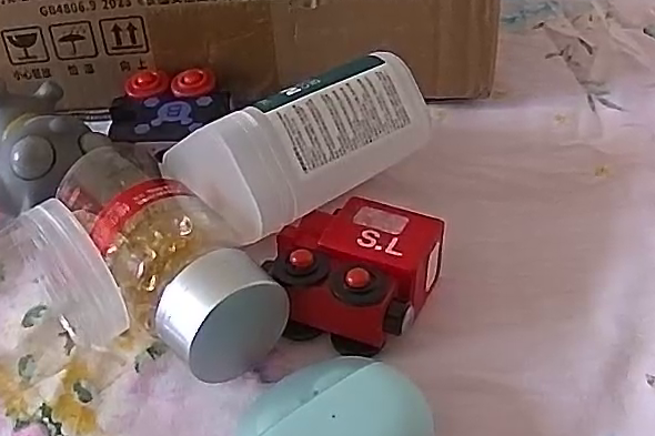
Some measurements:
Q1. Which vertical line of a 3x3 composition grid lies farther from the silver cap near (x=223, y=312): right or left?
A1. right

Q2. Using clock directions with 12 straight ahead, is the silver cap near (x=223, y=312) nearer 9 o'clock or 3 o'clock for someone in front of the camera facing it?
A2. 3 o'clock

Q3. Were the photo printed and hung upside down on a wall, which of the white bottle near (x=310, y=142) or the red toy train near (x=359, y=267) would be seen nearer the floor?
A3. the white bottle

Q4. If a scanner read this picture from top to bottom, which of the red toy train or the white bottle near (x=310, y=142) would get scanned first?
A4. the white bottle

